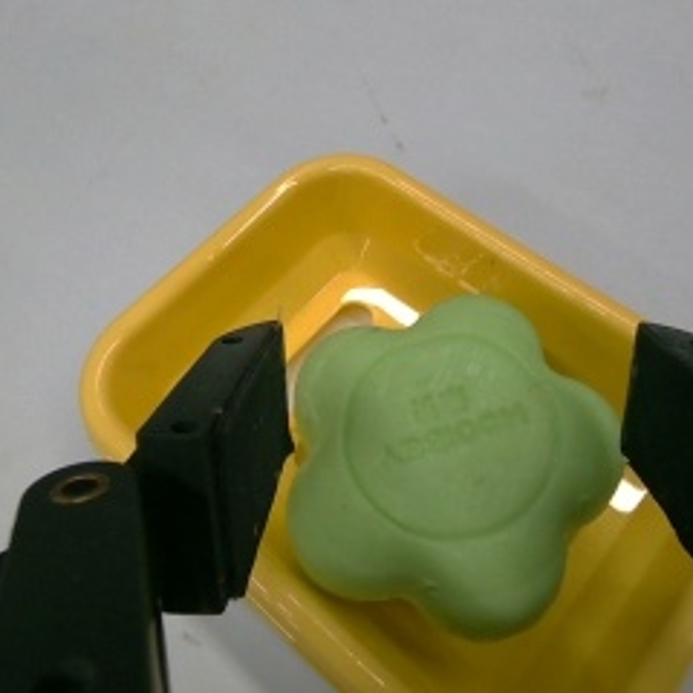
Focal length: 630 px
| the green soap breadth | 0.059 m |
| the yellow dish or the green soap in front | The green soap |
